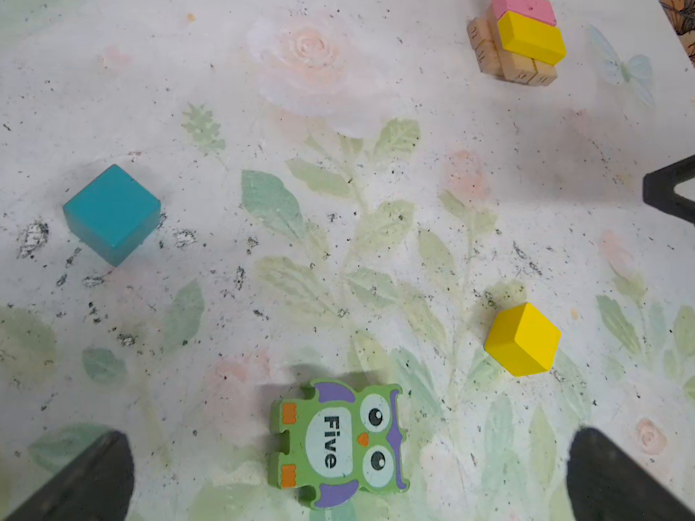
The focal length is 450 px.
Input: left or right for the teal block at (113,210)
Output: left
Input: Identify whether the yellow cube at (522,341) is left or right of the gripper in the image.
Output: right
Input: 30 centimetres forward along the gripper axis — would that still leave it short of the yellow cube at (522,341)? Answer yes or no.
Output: no
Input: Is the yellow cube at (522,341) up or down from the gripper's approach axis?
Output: down
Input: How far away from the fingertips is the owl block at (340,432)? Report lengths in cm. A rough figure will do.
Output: 14 centimetres
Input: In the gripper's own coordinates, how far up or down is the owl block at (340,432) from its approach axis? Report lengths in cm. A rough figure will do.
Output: down 11 centimetres
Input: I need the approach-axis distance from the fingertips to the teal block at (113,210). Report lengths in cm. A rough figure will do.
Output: 13 centimetres
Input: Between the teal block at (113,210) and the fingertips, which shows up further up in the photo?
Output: the teal block at (113,210)
